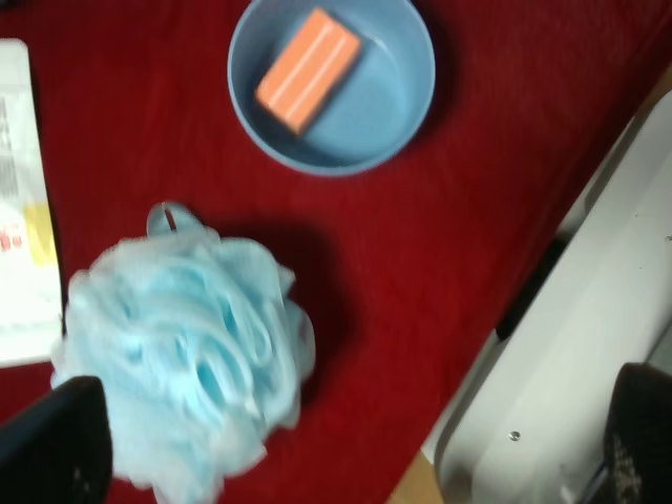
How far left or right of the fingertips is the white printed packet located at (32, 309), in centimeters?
19.4 centimetres to the left

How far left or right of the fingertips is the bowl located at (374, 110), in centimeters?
1.9 centimetres to the right

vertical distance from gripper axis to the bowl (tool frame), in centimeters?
0.2 centimetres up

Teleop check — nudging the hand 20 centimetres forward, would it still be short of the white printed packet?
yes

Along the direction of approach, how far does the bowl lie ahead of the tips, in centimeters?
30.4 centimetres

